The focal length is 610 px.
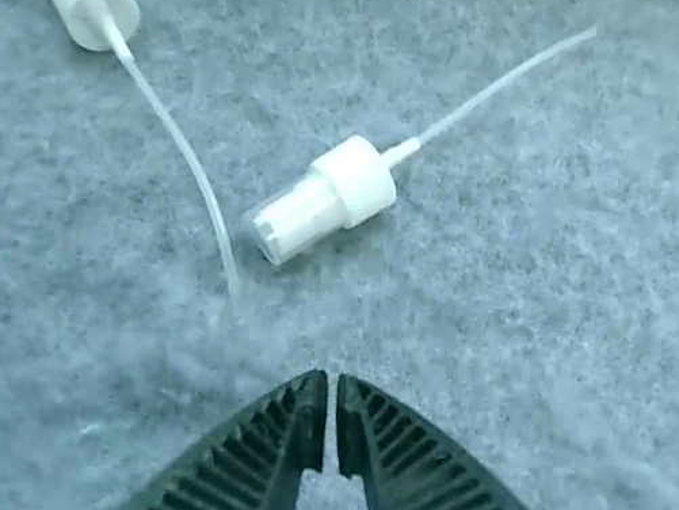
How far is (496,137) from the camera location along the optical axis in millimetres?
204

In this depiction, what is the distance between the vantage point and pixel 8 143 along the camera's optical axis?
0.639 ft

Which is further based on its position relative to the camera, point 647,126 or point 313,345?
point 647,126

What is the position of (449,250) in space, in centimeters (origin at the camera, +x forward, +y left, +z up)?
(18.5, -3.4, 0.1)

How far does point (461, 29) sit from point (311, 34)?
5.5 cm

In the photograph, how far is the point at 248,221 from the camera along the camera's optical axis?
0.185m

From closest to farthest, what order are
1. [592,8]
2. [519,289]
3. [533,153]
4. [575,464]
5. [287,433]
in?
[287,433]
[575,464]
[519,289]
[533,153]
[592,8]

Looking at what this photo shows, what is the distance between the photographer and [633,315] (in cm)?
17.9

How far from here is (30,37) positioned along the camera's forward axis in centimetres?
21.2

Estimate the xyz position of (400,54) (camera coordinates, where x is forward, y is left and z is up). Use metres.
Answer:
(0.216, -0.022, 0.070)

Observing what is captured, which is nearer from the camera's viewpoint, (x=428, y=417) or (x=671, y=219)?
(x=428, y=417)

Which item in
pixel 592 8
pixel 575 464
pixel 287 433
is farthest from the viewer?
pixel 592 8

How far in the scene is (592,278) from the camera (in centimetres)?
18.3

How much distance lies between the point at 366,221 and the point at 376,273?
1.7 centimetres

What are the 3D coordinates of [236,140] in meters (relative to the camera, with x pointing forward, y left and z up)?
(0.199, 0.033, 0.037)

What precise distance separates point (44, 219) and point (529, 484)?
0.156 m

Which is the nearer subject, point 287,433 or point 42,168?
point 287,433

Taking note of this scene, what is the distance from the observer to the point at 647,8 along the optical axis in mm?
232

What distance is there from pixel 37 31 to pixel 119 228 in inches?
3.21

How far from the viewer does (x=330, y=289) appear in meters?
0.179

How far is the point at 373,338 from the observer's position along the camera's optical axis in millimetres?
173

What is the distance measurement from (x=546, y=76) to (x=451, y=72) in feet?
0.112

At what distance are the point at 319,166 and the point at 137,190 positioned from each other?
5.7 cm
